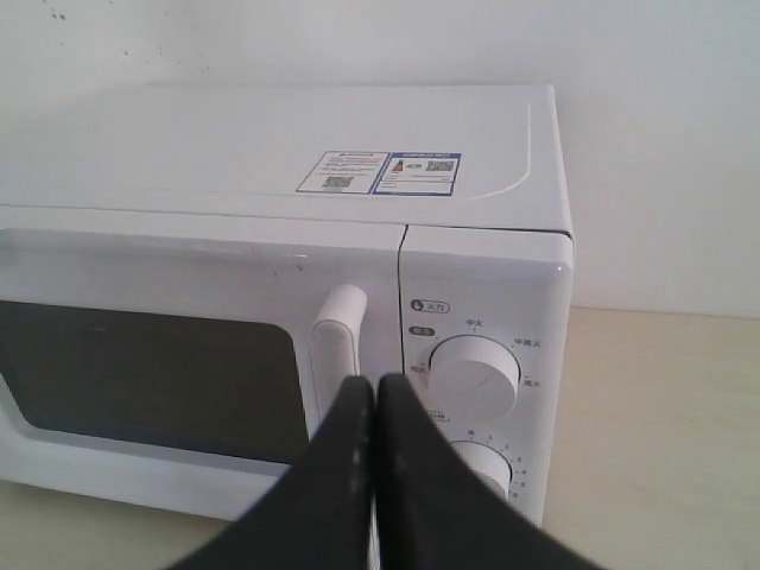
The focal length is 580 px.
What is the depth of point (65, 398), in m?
0.422
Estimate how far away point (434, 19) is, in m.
0.531
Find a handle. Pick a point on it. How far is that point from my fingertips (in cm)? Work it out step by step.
Where the fingertips would meet: at (375, 416), depth ≈ 12.0 cm
Handle: at (336, 327), depth ≈ 26.9 cm
Ahead = object depth − fingertip depth = 26.9 − 12.0 = 14.9 cm
Right of the fingertips ≈ -1.9 cm
Down from the fingertips ≈ -0.1 cm
Distance = √(ahead² + right² + down²) = √(14.9² + (-1.9)² + (-0.1)²) = 15.0 cm
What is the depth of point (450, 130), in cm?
42.7
